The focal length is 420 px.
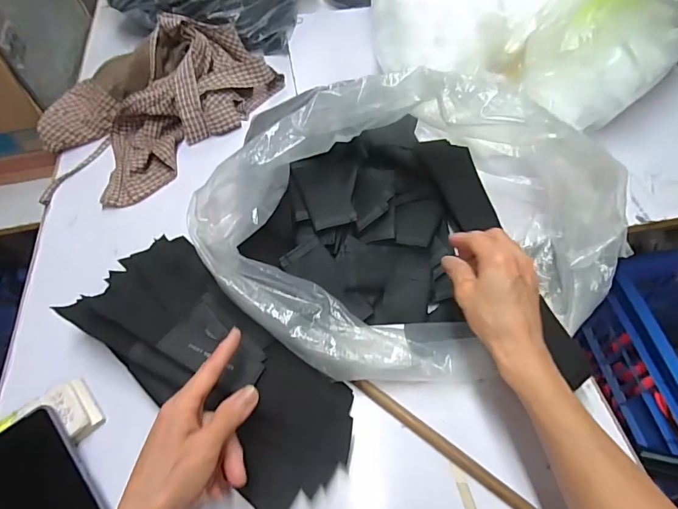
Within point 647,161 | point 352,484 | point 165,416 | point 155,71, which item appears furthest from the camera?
point 155,71

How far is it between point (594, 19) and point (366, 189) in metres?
0.352

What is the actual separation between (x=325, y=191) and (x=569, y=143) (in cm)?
24.8

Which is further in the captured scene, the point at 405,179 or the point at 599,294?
the point at 405,179

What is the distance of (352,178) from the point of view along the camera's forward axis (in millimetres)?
491

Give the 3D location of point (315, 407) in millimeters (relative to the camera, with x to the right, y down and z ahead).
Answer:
(-24, 153, 423)

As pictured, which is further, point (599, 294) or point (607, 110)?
point (607, 110)

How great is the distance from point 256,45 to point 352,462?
70.9 centimetres

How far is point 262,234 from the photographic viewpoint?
1.627ft

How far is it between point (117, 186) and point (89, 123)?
0.153 metres

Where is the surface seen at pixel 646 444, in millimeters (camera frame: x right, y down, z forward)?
(573, 354, 787)

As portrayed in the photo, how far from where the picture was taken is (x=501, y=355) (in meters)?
0.330

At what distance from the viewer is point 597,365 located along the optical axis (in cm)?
91.3

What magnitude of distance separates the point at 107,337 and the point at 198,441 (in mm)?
187

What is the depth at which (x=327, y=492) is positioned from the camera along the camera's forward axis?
1.263 ft

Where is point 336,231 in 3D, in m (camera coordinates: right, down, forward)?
(-0.003, -0.026, 0.465)

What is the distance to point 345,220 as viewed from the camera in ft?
1.520

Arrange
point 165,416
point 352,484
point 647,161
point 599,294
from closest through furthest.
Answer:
point 165,416, point 352,484, point 599,294, point 647,161

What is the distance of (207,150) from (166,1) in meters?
0.295

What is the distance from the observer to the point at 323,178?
0.490 metres

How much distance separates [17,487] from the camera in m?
0.377

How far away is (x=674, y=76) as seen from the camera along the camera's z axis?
648 millimetres

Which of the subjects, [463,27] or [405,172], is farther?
[463,27]
